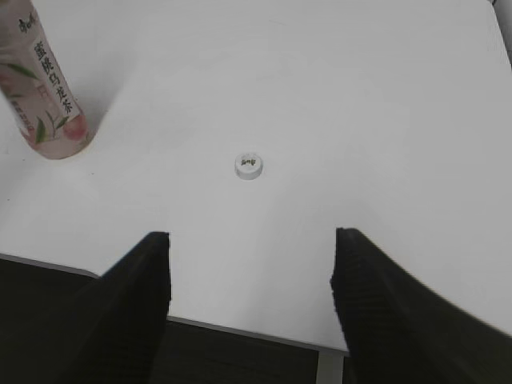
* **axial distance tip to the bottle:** 27.4 cm
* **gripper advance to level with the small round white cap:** 28.5 cm
